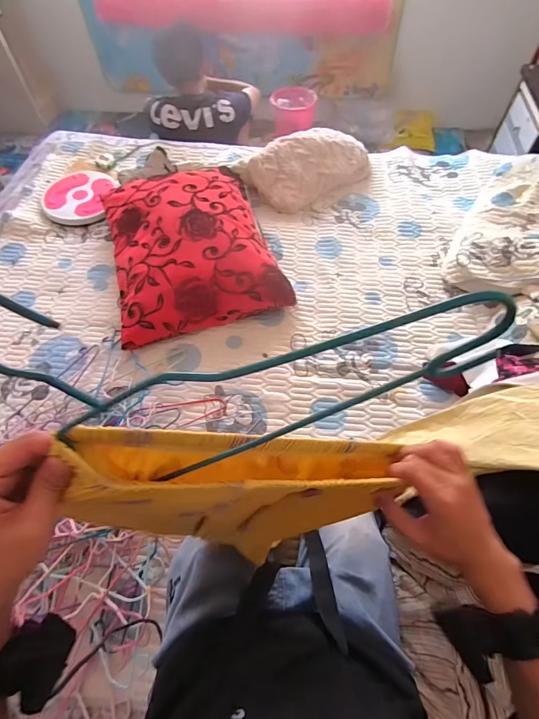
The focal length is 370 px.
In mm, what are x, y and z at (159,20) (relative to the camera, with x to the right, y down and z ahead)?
(-574, -1773, 1987)

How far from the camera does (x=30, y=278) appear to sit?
1127mm

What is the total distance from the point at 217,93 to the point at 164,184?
2.555 feet

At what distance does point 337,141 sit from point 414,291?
0.629m

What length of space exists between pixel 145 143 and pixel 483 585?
1.612m

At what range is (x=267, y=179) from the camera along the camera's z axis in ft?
4.152

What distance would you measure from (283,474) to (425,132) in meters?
2.401

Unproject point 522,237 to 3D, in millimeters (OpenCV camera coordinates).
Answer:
(696, -334, 1030)

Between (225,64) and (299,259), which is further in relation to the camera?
(225,64)

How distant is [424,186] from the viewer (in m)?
1.338

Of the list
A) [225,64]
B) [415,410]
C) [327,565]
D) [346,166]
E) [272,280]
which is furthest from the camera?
[225,64]

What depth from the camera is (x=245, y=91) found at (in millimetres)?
1653

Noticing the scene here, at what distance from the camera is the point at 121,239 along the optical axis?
42.64 inches

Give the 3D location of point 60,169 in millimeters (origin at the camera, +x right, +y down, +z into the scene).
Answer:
(-760, -689, 1367)

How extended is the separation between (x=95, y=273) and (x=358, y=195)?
921 millimetres

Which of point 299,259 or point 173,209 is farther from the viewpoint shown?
point 299,259

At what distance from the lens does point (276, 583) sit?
1.909 ft

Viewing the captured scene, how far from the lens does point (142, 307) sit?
97.3 centimetres

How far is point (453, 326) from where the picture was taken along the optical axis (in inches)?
40.65

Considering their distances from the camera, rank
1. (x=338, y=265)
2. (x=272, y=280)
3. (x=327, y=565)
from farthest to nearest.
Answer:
1. (x=338, y=265)
2. (x=272, y=280)
3. (x=327, y=565)

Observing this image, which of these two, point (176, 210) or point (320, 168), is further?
point (320, 168)

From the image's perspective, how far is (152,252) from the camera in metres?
1.016

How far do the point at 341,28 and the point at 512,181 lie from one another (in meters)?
1.397
